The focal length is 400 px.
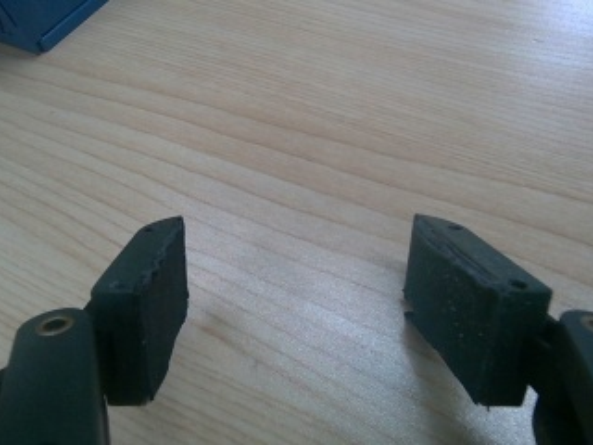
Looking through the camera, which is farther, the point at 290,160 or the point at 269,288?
the point at 290,160

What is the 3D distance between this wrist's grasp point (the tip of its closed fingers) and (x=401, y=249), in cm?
3.1

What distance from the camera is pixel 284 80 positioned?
0.162 meters

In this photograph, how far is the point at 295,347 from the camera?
4.15 inches

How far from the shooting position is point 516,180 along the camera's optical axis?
126mm

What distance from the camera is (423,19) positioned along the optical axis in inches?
6.80

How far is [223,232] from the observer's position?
126mm

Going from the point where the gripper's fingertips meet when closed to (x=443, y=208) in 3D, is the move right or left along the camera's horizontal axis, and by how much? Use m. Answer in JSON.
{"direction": "right", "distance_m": 0.044}

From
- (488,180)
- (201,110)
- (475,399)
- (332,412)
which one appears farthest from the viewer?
(201,110)

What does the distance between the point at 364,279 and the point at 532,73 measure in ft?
0.331

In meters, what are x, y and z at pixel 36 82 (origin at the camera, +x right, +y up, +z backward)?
(-0.124, 0.067, -0.181)

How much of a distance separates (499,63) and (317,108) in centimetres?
6.8

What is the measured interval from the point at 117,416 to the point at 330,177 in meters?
0.092

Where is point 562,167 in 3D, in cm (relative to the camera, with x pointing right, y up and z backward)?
(7.9, 1.6, -12.7)

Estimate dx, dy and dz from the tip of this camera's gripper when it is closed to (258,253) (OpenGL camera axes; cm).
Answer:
(-1.1, -0.3, -0.8)

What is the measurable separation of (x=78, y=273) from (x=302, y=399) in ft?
0.262

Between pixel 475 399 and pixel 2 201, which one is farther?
pixel 2 201

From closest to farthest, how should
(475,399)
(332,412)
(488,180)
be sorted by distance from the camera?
1. (475,399)
2. (332,412)
3. (488,180)

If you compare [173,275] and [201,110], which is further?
[201,110]

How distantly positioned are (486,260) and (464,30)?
5.06 inches

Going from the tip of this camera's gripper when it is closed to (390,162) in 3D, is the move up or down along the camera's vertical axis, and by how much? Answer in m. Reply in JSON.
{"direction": "up", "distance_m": 0.026}

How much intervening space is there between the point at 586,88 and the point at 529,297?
0.114m

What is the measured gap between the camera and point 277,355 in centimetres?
10.5

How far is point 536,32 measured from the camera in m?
0.161

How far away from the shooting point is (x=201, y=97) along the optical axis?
162 millimetres

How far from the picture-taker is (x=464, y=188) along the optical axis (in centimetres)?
12.7

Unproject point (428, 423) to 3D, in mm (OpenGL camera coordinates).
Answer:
(30, -46, -94)
